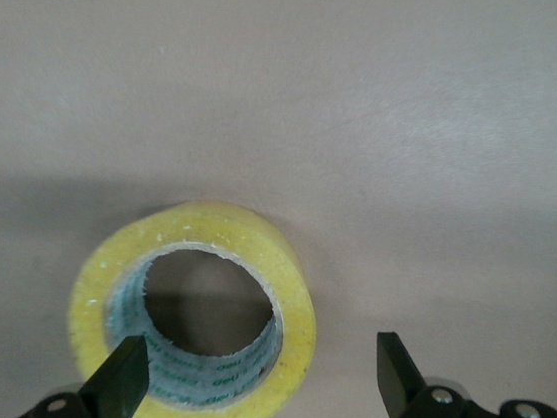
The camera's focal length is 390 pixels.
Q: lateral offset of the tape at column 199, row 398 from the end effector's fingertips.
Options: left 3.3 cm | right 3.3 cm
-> left 3.3 cm
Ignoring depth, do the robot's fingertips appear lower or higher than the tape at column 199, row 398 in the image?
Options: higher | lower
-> higher
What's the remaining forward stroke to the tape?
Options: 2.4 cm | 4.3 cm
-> 2.4 cm
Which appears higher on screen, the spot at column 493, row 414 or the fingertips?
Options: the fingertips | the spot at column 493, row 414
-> the fingertips
